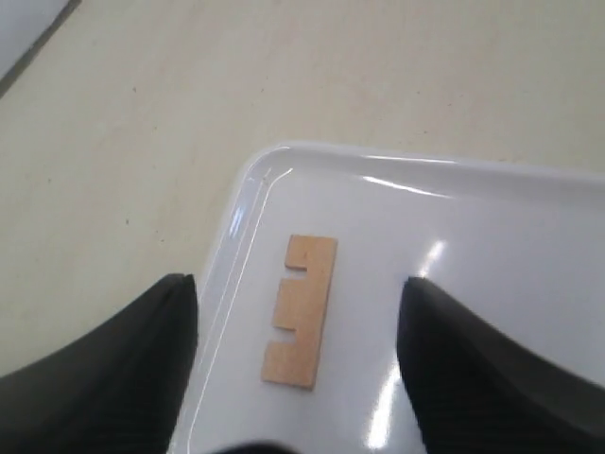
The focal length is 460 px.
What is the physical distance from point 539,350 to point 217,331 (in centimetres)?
14.8

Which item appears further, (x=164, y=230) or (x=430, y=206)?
(x=164, y=230)

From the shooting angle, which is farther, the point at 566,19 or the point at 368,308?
the point at 566,19

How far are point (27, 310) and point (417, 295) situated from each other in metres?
0.243

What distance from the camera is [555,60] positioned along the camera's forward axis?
0.886 ft

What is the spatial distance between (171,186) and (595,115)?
23.9 cm

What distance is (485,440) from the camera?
7.0 centimetres

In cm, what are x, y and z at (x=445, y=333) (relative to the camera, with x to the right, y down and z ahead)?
(2.7, 2.4, 8.8)

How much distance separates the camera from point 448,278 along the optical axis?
0.225m

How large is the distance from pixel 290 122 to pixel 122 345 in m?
0.223

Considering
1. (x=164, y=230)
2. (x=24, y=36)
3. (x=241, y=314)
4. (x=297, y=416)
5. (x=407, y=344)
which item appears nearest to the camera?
(x=407, y=344)

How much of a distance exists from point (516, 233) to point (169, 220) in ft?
0.612

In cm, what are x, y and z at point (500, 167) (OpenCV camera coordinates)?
(10.3, -2.0, 24.2)

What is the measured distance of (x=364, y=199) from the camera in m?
0.253

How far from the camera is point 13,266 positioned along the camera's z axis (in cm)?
27.9

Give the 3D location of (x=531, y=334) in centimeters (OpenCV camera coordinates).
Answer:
(10.2, 5.6, 20.7)

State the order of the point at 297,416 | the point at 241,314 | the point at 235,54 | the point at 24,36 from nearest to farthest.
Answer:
the point at 297,416 → the point at 241,314 → the point at 235,54 → the point at 24,36

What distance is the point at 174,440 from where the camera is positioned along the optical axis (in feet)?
0.706

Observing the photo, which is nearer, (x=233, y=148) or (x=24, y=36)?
(x=233, y=148)

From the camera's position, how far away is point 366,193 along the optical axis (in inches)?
10.02

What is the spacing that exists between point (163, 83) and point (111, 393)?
0.290 metres

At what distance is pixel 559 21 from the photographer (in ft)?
0.929

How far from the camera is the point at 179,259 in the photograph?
25.9cm
